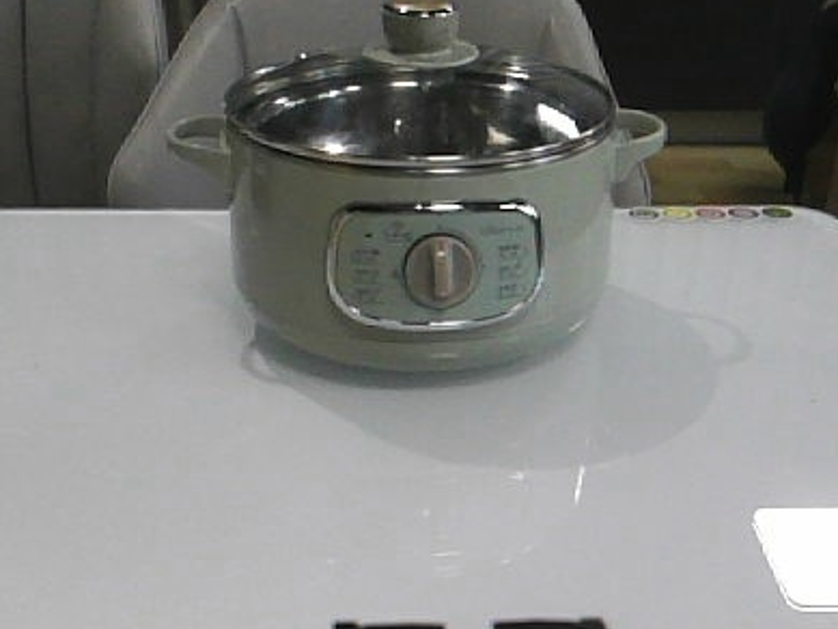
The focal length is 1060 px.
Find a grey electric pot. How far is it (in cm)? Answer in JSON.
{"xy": [419, 182], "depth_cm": 56.3}
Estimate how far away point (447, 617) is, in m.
0.467
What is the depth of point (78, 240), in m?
0.827
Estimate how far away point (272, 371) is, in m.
0.658
